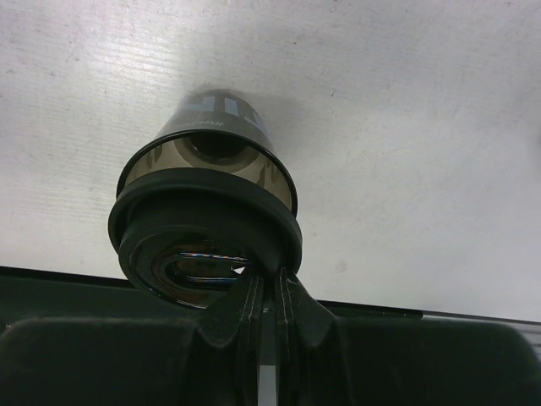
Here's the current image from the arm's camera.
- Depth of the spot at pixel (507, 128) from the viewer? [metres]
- Close to 0.27 m.
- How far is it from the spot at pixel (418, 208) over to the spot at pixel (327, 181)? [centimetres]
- About 10 cm apart.
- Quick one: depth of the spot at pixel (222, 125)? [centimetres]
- Roughly 16 cm from the viewpoint.
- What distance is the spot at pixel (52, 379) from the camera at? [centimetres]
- It's 3 cm away.
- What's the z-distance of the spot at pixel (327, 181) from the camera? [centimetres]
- I'd estimate 29 cm.
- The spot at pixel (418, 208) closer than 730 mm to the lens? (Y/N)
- Y
